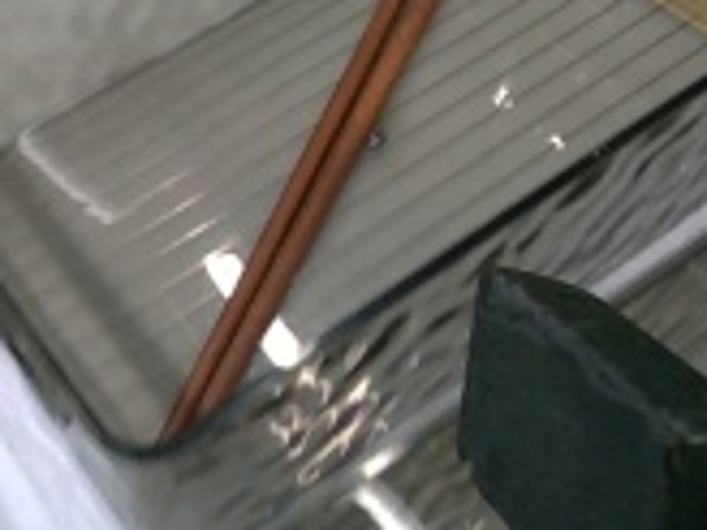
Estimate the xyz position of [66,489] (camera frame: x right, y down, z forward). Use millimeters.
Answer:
(-72, 57, 229)

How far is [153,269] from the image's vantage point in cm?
26.8

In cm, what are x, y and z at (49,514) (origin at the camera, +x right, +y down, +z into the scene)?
(-7.6, 6.3, 22.5)

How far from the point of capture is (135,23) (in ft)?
0.977

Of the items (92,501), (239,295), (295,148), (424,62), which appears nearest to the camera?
(92,501)

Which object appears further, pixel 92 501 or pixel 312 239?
pixel 312 239

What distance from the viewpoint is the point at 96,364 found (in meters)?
0.250

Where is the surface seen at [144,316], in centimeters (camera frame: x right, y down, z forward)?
(-5.9, 1.5, 26.0)

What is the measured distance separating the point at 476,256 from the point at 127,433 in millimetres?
106

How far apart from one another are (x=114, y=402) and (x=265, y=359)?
42 mm

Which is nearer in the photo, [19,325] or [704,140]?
[19,325]

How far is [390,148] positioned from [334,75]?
0.035 metres

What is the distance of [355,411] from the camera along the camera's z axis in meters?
0.208

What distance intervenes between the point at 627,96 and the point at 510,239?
0.444 feet

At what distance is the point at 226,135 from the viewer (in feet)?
0.974

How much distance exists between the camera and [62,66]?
0.942 feet

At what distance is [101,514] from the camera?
226 millimetres

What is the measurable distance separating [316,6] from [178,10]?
0.165 feet

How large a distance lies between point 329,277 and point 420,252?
0.089 ft

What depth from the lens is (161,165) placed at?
289mm

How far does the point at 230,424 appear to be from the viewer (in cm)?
16.3

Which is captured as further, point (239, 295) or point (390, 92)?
point (390, 92)

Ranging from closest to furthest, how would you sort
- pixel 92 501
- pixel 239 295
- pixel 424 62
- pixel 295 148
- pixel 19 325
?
pixel 19 325
pixel 92 501
pixel 239 295
pixel 295 148
pixel 424 62
